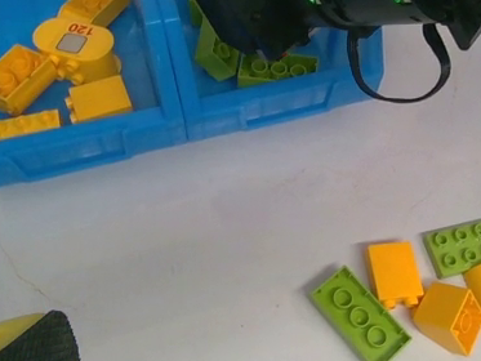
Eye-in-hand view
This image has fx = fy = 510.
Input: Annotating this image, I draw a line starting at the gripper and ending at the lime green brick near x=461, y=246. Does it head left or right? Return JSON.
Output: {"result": "right"}
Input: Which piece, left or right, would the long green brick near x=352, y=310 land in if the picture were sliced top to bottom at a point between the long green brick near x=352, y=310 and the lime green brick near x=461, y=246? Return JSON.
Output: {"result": "left"}
